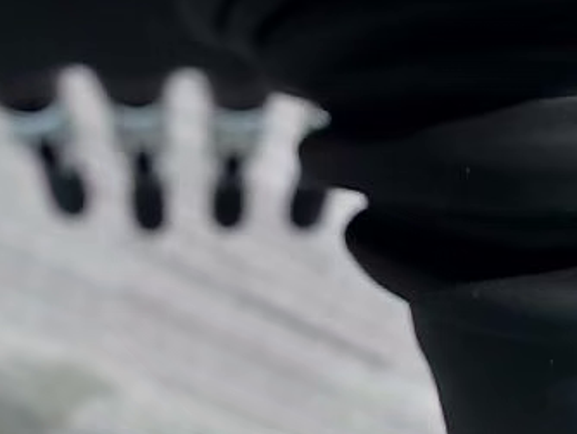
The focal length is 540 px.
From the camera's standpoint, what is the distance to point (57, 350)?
0.290 metres

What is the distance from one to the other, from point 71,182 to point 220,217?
0.070m

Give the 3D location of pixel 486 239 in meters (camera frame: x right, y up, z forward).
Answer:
(0.025, -0.003, 0.075)

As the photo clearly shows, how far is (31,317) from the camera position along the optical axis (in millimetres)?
293

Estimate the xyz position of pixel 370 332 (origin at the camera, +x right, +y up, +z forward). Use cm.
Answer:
(6.6, -9.3, 43.5)

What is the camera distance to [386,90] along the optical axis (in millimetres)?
73

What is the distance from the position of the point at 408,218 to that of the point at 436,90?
0.020m

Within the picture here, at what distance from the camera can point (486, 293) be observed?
0.241ft

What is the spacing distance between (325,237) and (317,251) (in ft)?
0.061

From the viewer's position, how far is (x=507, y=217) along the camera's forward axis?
0.071m

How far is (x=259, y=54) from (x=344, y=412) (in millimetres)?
339

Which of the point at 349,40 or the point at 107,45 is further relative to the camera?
the point at 107,45

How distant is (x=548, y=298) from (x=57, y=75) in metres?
0.094

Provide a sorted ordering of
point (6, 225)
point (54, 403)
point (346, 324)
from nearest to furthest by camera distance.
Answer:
1. point (54, 403)
2. point (6, 225)
3. point (346, 324)

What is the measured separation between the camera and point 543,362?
0.253 ft

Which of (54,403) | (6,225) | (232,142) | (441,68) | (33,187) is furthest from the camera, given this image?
(33,187)

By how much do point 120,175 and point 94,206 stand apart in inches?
1.45

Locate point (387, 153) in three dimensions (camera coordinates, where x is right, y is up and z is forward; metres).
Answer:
(0.013, 0.008, 0.075)

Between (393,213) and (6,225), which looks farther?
(6,225)

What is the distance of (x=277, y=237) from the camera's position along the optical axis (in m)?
0.434

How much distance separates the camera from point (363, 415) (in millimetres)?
385

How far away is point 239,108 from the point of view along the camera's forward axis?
0.445ft

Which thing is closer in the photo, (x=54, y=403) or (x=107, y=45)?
(x=107, y=45)
